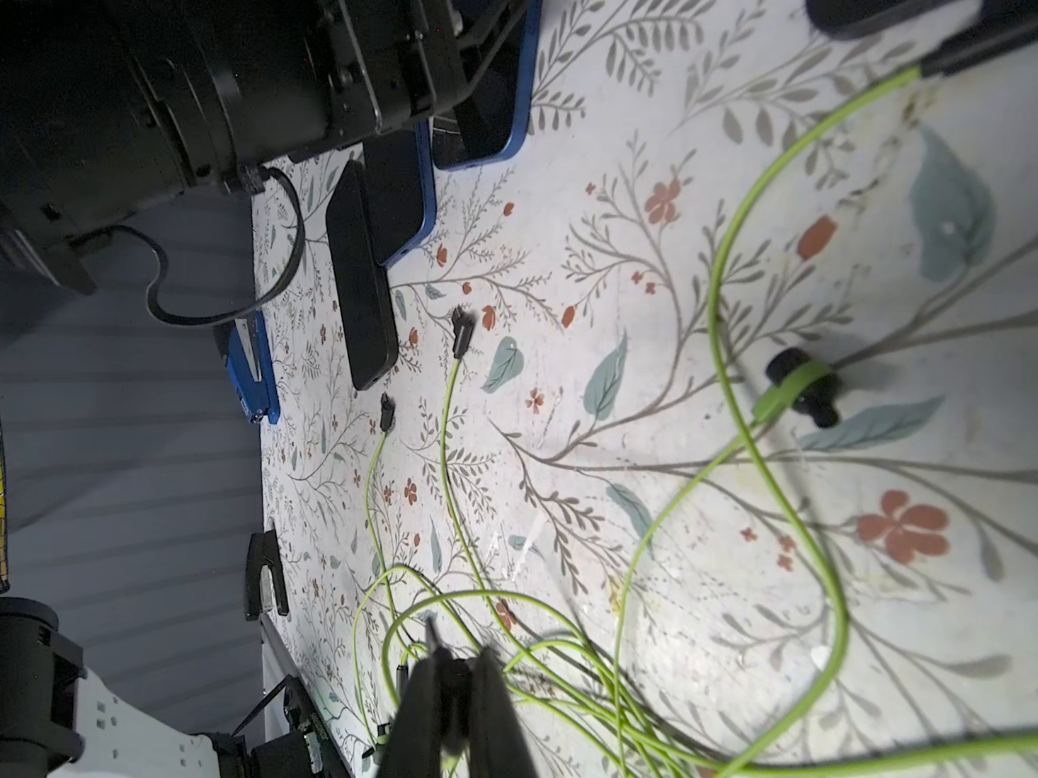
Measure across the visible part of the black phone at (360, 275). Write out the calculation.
Actual size ≈ 14.8 cm
Opposite edges: (343, 170), (377, 379)
Size in the image = √((377 - 343)² + (379 - 170)²) = 212 px
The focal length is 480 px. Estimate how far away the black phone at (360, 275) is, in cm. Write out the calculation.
Distance = focal length × actual size / size in the image = 480 × 14.8 / 212 = 33.5 cm
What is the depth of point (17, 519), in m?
0.586
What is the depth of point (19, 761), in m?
0.235
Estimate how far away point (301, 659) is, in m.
0.562
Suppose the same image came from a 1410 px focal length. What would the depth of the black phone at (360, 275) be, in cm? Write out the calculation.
Distance = focal length × actual size / size in the image = 1410 × 14.8 / 212 = 98.4 cm
